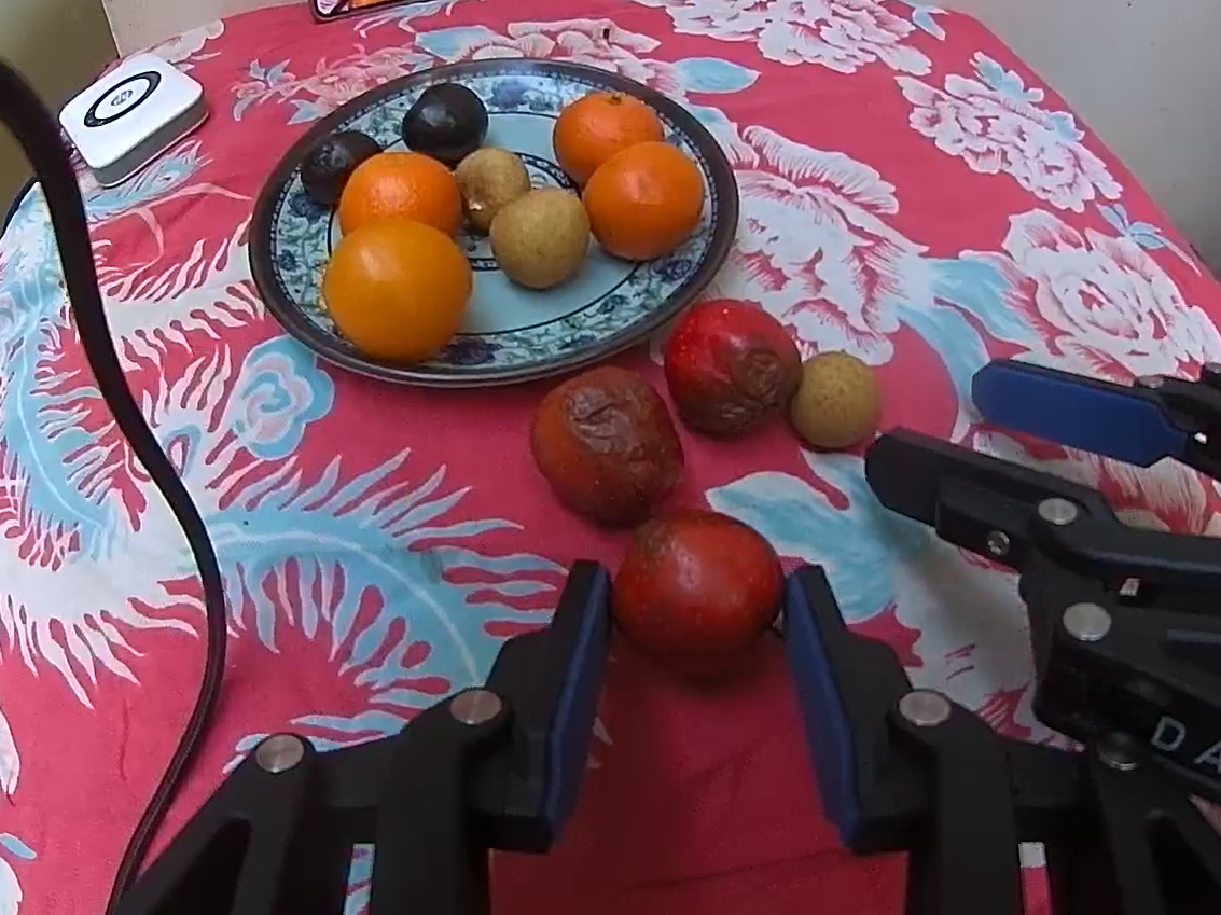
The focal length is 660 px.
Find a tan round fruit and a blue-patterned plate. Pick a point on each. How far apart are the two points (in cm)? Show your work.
Tan round fruit: at (542, 232), depth ≈ 15.7 cm
Blue-patterned plate: at (517, 334), depth ≈ 16.6 cm
Difference across the image ≈ 2.6 cm
Depth difference = 16.6 − 15.7 = 0.9 cm
Total distance = √(difference across the image² + depth difference²) = √(2.6² + 0.9²) = 2.8 cm
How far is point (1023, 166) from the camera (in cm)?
27.0
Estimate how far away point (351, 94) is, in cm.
22.1
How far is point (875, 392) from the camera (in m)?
0.16
